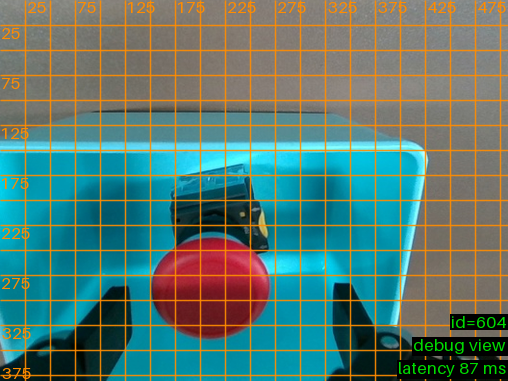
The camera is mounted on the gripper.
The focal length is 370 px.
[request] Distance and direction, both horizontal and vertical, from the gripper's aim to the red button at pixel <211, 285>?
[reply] 0.4 cm left and 2.4 cm up
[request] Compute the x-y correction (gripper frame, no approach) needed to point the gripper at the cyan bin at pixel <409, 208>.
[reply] 6.2 cm right and 4.7 cm up
